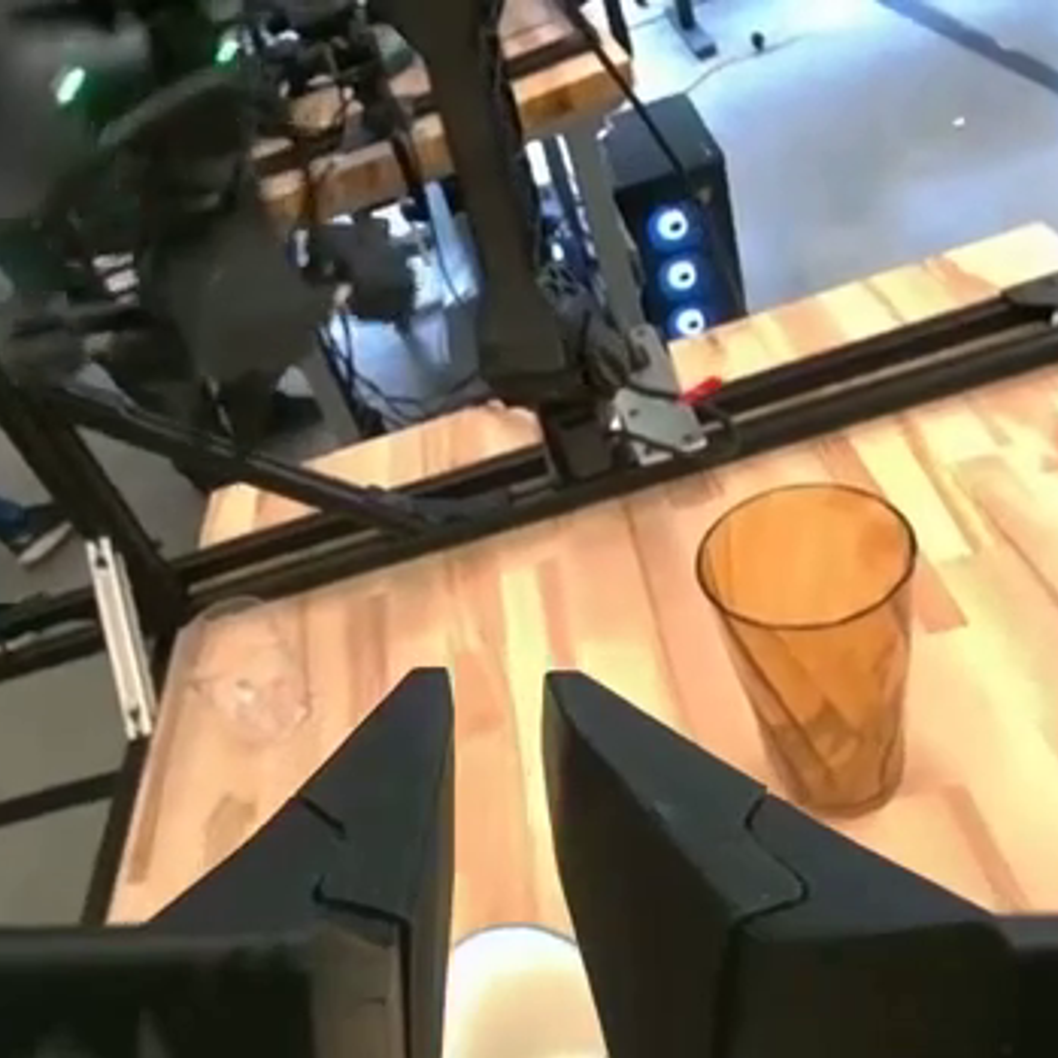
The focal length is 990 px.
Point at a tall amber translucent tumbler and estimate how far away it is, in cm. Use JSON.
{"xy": [810, 547], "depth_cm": 46.4}
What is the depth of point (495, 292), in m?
0.652
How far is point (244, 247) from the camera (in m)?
0.387
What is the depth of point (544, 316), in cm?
65.4
